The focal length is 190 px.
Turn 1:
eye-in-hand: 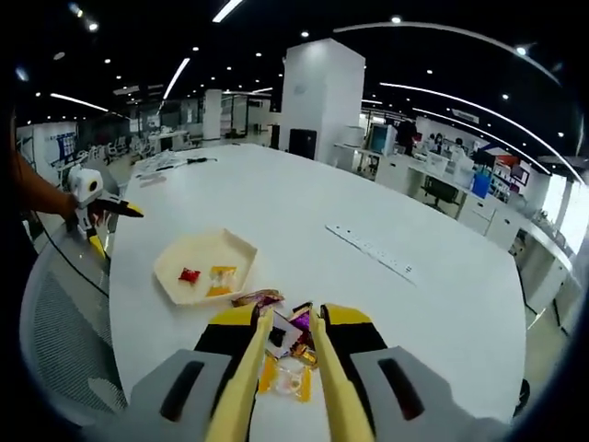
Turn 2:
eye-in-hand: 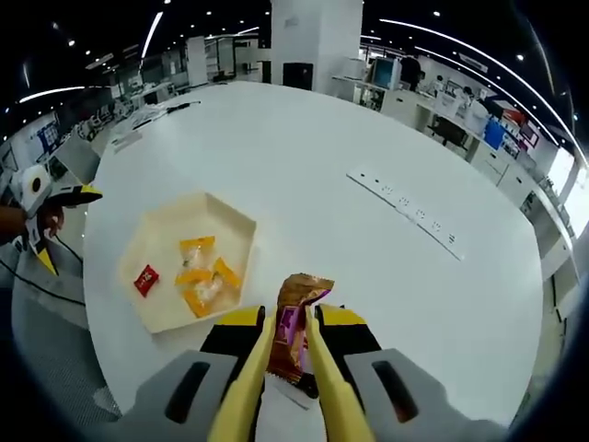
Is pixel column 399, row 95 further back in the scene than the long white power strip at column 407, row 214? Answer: Yep.
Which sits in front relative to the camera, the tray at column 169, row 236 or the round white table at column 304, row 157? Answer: The tray.
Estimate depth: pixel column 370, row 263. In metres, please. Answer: About 0.25 metres.
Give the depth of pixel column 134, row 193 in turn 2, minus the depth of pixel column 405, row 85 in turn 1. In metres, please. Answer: -3.02 metres.
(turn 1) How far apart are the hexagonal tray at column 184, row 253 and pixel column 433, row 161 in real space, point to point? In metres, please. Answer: About 2.37 metres.
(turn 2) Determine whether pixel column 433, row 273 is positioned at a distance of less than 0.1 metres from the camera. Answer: Nope.
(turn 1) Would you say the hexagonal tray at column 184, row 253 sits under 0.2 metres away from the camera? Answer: Nope.
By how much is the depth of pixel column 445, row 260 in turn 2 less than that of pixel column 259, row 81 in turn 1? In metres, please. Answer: 4.82 metres.
